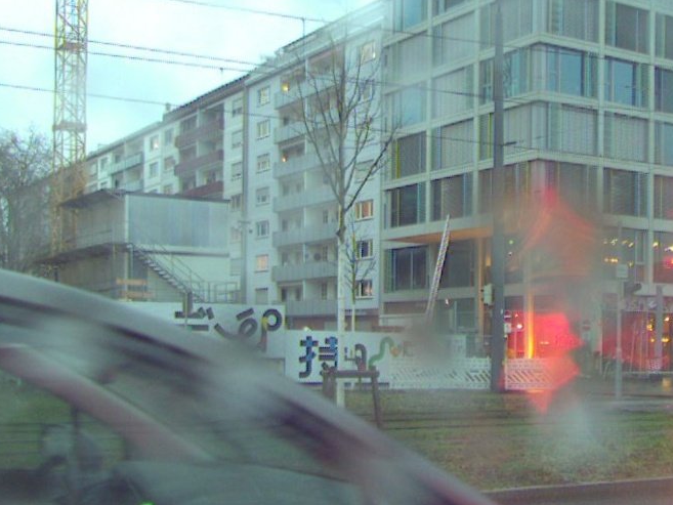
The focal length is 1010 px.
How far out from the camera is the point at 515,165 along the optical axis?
189 ft

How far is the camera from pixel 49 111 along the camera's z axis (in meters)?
66.2

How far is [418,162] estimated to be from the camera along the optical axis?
65.2m

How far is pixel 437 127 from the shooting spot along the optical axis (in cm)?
6357

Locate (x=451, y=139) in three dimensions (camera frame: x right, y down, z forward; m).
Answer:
(6.81, -6.47, 62.55)

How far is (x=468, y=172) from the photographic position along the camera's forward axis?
2388 inches

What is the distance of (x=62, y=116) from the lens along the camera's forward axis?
214 feet

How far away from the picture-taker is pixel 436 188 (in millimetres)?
63307

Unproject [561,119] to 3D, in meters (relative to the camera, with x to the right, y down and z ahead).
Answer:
(12.51, -7.06, 58.38)

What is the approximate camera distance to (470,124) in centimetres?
6075

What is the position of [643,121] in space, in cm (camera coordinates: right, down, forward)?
(1795, -731, 6158)

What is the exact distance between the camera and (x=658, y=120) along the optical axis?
6223cm
